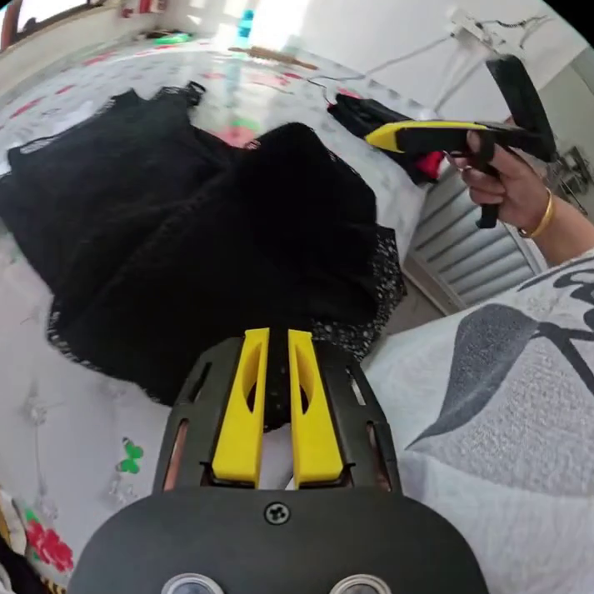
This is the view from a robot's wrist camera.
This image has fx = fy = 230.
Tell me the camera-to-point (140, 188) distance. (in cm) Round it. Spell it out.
twenty-five centimetres

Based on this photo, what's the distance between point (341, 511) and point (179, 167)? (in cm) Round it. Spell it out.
thirty-seven centimetres

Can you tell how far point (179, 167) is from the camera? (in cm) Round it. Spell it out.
twenty-seven centimetres

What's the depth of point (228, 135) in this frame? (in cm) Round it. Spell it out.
thirty-nine centimetres

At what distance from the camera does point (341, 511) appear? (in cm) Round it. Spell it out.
four centimetres

